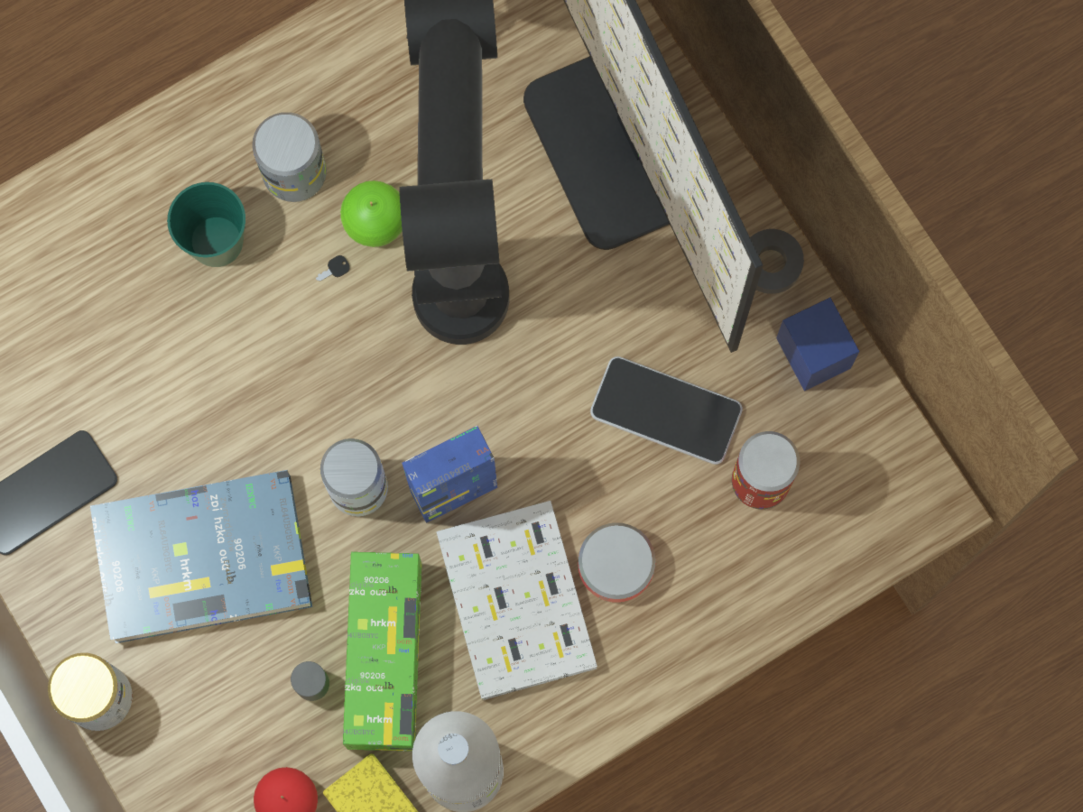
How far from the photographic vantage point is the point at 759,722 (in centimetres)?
366.6

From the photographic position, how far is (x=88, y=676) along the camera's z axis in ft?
9.164

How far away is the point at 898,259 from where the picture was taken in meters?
2.736

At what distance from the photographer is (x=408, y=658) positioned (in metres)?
2.835

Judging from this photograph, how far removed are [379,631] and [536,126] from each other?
24.26 inches

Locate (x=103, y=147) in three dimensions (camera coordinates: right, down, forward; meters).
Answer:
(-0.504, -0.298, 3.030)

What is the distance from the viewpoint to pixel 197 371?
2.975 meters

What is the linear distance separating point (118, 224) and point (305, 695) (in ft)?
1.940

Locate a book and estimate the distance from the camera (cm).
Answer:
[516,600], 289.8 cm

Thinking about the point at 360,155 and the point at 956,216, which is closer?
the point at 360,155

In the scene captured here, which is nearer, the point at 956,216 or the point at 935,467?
the point at 935,467

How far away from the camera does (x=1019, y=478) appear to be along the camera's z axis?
2.778 metres

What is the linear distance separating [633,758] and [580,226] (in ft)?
3.142

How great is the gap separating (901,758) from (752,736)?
20.8cm

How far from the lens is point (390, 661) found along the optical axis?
2834 mm

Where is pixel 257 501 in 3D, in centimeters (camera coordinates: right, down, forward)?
(-31.4, 10.5, 290.8)

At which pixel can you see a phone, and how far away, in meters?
[666,410], 2.955 meters

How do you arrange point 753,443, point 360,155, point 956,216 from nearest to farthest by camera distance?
point 753,443 < point 360,155 < point 956,216

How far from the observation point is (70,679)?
109.94 inches
